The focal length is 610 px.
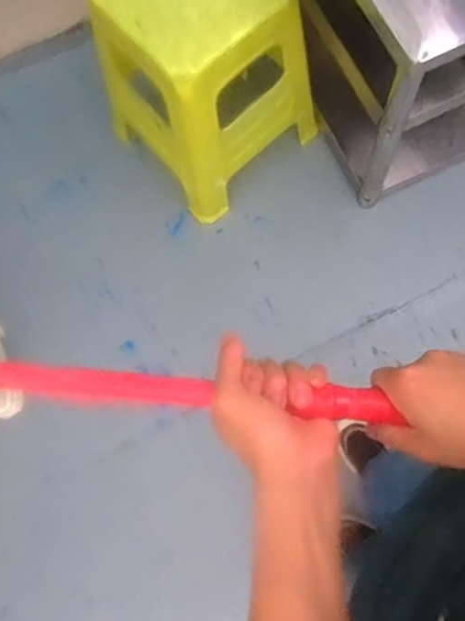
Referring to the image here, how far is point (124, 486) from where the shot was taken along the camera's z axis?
1.351 metres

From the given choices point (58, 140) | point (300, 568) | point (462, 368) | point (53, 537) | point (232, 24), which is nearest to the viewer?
point (300, 568)

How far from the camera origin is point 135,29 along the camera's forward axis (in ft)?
3.417

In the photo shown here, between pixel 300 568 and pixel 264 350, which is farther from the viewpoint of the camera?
pixel 264 350

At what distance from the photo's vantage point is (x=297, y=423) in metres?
0.413

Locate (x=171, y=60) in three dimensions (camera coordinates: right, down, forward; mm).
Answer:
(-102, -418, 1020)

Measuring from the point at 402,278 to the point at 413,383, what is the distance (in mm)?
1022

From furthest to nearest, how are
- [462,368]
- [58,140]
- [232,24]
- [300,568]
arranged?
[58,140] > [232,24] > [462,368] > [300,568]

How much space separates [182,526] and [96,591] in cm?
21.5

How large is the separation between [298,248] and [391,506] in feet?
2.045

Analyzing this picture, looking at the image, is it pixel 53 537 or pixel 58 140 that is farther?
pixel 58 140

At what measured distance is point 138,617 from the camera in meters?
1.285

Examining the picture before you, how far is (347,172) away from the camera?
4.746ft

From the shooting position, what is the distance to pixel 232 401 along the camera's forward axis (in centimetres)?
40.7

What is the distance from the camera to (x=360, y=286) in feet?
4.511

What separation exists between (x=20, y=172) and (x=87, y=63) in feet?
1.105

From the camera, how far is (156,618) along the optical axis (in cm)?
128.6

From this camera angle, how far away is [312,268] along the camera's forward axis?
140.8cm

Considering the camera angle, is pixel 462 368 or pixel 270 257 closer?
pixel 462 368

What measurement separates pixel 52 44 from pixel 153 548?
1.204m

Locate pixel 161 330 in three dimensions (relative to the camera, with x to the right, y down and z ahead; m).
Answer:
(-0.162, 0.046, 1.417)

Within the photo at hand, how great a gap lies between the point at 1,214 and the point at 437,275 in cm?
114.8

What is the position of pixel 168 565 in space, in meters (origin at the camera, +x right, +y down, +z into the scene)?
(-0.137, 0.549, 1.318)
